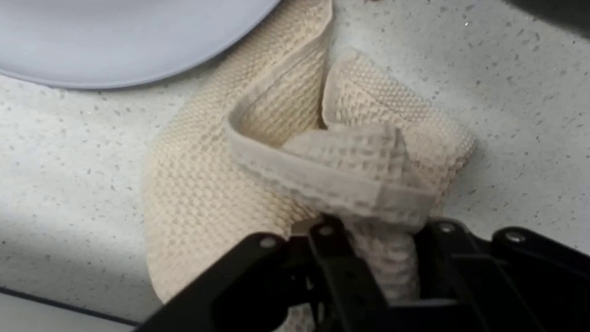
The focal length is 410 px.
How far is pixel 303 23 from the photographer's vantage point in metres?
0.203

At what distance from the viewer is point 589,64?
0.218m

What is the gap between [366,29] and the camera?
208 millimetres

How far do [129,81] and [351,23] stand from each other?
117 millimetres

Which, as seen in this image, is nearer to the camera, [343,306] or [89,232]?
[343,306]

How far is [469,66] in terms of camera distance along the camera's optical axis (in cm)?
21.8

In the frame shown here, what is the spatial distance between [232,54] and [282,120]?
4.5 cm

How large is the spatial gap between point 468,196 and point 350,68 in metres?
0.119

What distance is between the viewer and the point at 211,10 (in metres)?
0.193

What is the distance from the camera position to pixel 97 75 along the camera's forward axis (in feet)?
0.674

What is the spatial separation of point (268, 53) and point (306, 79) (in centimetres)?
2.3

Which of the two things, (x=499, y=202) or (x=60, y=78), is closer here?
(x=60, y=78)

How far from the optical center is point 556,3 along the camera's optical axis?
202 millimetres

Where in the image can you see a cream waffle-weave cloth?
[208,206]

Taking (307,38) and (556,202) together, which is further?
(556,202)

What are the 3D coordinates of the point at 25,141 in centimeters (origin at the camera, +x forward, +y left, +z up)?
(24.1, 16.1, 1.4)

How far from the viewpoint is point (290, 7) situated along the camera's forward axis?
0.658 feet

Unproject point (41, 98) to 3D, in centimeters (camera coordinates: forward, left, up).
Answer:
(22.7, 14.3, 3.8)
